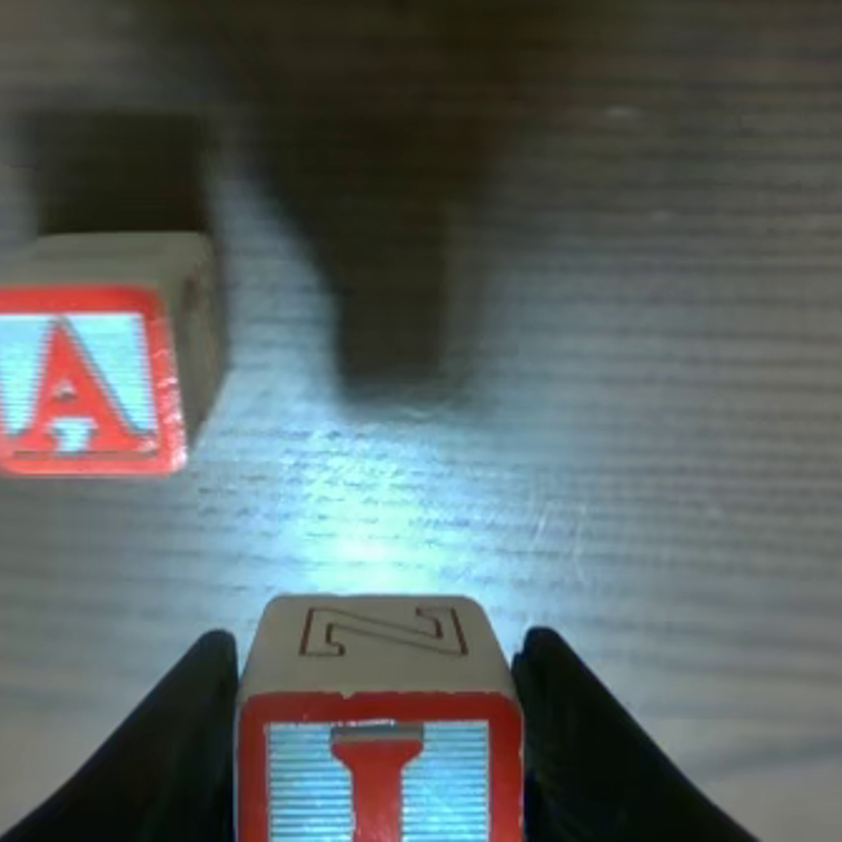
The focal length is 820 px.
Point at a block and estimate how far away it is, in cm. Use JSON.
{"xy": [88, 327], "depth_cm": 10.9}
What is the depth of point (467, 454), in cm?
14.9
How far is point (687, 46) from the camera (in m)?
0.120
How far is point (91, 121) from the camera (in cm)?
12.8
